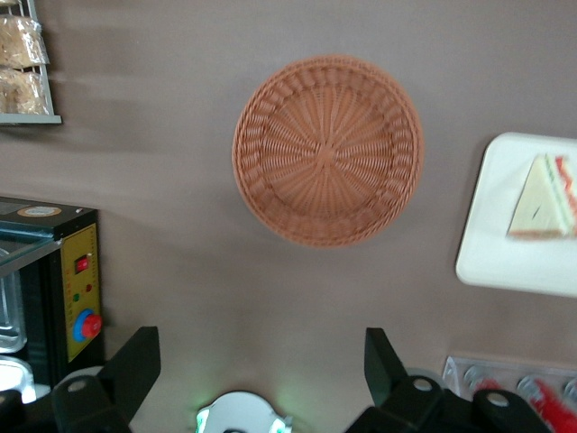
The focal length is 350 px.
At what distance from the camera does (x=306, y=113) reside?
1.839 feet

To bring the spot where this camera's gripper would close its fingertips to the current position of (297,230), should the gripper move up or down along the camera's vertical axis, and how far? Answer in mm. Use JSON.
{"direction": "up", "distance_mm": 37}

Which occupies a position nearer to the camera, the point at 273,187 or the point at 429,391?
the point at 429,391

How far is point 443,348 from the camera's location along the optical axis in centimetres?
68.4

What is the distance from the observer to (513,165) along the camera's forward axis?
0.58m

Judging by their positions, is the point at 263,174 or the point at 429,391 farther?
the point at 263,174

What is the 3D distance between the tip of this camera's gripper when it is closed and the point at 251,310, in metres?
0.54

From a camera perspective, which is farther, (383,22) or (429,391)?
(383,22)

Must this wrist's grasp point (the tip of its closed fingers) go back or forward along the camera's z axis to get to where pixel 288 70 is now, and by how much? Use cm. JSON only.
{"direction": "forward", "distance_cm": 34.3}

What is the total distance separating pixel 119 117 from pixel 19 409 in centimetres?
58.8

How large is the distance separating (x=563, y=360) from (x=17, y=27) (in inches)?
43.66

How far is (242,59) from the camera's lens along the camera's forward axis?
55.9 centimetres

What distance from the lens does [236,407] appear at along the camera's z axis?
27.34 inches

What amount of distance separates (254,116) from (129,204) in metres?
0.29

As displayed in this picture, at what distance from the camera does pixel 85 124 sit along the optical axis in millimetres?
603

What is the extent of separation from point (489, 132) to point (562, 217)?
19.9 centimetres

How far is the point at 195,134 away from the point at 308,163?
201 mm

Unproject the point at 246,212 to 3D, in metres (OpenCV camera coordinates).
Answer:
(-0.080, -0.016, 0.629)

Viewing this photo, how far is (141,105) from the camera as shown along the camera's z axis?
589mm

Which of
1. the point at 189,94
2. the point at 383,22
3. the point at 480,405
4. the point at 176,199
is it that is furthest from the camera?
the point at 176,199

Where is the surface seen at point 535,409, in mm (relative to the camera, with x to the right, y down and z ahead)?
(462, 354, 657)

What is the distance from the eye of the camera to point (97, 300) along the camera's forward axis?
0.68 metres

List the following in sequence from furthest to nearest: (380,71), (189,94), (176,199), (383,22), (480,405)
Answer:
(176,199), (189,94), (383,22), (380,71), (480,405)

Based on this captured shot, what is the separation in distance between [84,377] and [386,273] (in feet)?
1.94

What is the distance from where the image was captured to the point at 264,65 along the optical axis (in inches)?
22.03

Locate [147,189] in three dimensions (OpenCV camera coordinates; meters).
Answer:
(-0.258, -0.056, 0.628)

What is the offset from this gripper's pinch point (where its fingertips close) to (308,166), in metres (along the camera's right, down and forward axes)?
(0.042, -0.144, 0.420)
